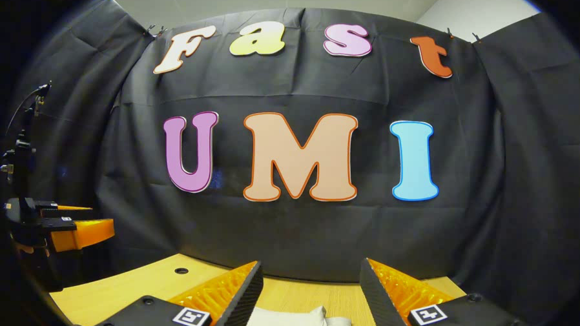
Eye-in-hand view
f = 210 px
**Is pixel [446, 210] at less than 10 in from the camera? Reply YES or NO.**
NO

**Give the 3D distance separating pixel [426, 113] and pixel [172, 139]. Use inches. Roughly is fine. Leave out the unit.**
33

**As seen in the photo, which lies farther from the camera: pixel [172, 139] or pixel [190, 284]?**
pixel [172, 139]

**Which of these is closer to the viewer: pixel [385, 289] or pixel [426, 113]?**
pixel [385, 289]

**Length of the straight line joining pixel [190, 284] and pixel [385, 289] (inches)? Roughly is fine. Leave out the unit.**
27

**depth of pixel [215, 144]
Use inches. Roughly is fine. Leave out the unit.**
24

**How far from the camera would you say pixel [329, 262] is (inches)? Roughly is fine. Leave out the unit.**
23

